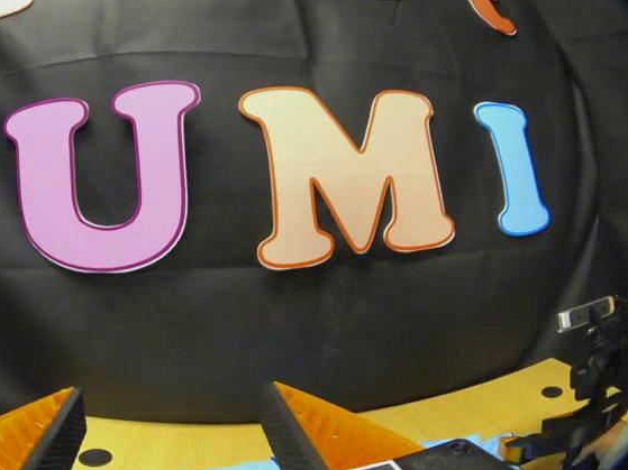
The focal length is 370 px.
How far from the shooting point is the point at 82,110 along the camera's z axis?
419 millimetres

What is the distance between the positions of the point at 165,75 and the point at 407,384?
2.307ft

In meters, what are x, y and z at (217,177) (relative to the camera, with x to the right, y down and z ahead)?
(-0.129, -0.090, 0.472)

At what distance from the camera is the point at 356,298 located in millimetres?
531

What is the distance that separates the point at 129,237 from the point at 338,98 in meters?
0.398

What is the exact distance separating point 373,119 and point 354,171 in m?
0.107

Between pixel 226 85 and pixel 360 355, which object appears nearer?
pixel 226 85

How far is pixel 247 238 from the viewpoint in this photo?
483 mm

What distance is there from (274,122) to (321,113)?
0.253 ft

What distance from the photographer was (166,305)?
45.8 centimetres

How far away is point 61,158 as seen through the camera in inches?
16.07

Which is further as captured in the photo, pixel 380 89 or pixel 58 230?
pixel 380 89

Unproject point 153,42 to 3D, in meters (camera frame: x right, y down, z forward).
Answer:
(-0.233, -0.372, 0.474)

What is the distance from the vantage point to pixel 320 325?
0.522m

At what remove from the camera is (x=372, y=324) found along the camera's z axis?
21.38 inches

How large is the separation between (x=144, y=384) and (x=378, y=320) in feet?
1.240

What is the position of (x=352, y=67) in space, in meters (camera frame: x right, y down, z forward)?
(0.089, -0.313, 0.552)

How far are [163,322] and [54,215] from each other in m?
0.238

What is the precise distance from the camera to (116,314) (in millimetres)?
438

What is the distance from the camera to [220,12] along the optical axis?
515 millimetres
